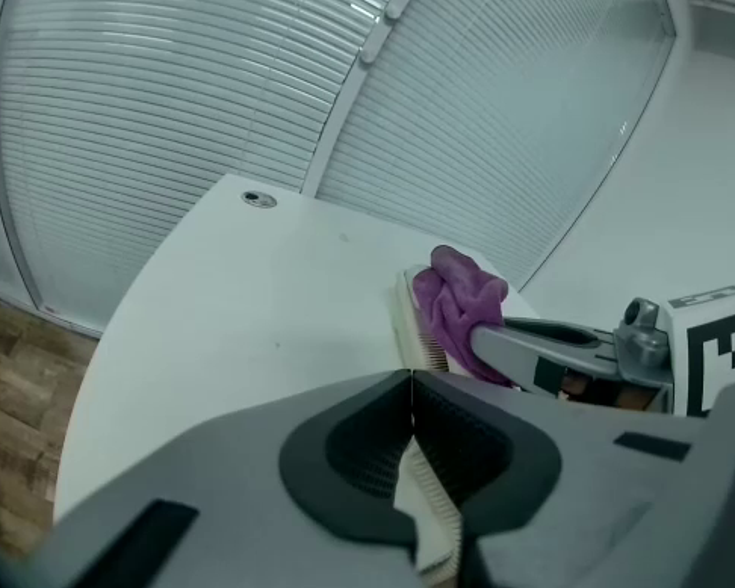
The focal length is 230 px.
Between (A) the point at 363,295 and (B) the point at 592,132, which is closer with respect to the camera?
(A) the point at 363,295

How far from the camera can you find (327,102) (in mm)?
376

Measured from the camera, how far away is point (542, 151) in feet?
1.66

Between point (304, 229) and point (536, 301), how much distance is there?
111.4 cm

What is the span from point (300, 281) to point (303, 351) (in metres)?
0.10

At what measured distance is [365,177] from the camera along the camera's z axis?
0.52 meters

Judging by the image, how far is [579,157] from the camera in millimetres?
525

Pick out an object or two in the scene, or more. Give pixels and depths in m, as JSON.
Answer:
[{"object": "cloth", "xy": [458, 297], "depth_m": 0.188}]

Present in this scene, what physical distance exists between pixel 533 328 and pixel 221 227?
0.40 meters

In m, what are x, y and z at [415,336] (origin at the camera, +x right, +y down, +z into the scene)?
(0.049, 0.046, 0.239)

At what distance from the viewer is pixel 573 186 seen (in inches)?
24.34

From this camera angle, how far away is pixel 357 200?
22.17 inches

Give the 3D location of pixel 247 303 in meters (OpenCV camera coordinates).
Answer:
(-0.131, 0.012, 0.247)

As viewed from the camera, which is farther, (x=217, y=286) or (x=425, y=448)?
(x=217, y=286)

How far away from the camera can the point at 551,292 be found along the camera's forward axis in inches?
34.63

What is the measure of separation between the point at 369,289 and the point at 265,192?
316 mm

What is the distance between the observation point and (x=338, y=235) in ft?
1.43

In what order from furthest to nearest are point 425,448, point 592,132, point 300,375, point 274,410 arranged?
point 592,132 > point 300,375 > point 425,448 > point 274,410
